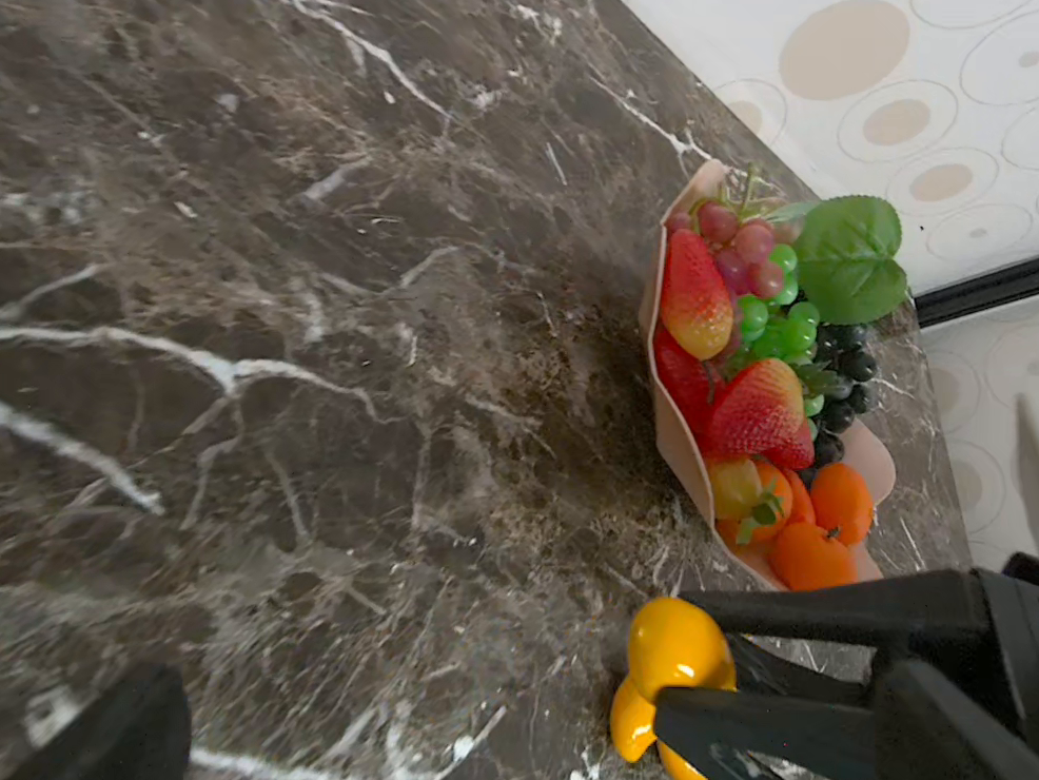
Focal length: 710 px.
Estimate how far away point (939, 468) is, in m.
0.757
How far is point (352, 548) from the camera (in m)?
0.262
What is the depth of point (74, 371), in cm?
21.6
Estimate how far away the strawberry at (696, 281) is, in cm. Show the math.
Physical size ~ 5.7 cm
Endpoints: (696, 233), (696, 357)
Apparent size = 357 - 233 = 124 px
Depth = focal length * physical size / apparent size = 710 * 5.7 / 124 = 32.6 cm
